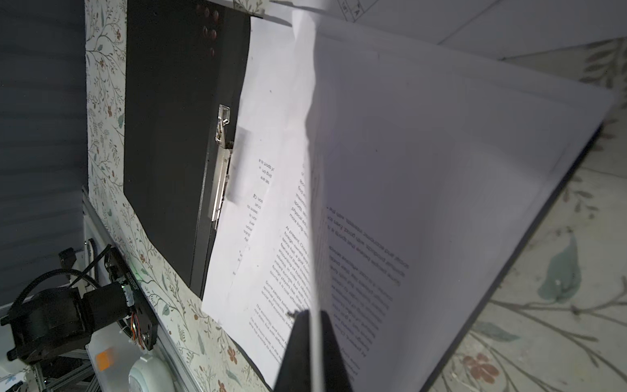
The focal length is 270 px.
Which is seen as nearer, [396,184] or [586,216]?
[586,216]

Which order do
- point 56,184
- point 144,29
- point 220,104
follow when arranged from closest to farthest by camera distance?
1. point 220,104
2. point 144,29
3. point 56,184

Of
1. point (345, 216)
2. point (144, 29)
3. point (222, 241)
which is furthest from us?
point (144, 29)

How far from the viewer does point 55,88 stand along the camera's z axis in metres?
0.52

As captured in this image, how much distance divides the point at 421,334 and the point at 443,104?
0.13 m

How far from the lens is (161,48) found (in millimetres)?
307

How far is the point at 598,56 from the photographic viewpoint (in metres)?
0.10

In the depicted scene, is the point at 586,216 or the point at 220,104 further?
the point at 220,104

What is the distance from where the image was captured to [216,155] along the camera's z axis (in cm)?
27.3

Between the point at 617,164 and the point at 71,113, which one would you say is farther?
the point at 71,113

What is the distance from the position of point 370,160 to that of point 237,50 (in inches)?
5.95

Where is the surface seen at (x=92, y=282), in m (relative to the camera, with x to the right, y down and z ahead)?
(-0.431, 0.156, 0.551)

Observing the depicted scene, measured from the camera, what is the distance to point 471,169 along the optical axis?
0.14 metres

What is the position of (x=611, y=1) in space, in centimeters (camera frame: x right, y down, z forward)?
(11.4, -6.9, 9.8)

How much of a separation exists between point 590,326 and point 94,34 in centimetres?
66.0

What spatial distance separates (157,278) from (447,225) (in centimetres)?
43.6

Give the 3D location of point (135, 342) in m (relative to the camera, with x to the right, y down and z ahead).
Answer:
(-0.323, 0.247, 0.521)

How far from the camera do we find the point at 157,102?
333 millimetres

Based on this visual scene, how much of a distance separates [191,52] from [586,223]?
1.060 feet

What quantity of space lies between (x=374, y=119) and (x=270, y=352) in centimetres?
22.5

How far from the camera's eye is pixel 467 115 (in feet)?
0.45

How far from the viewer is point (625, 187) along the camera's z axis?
108 mm

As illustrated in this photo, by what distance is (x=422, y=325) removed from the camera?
0.17 m
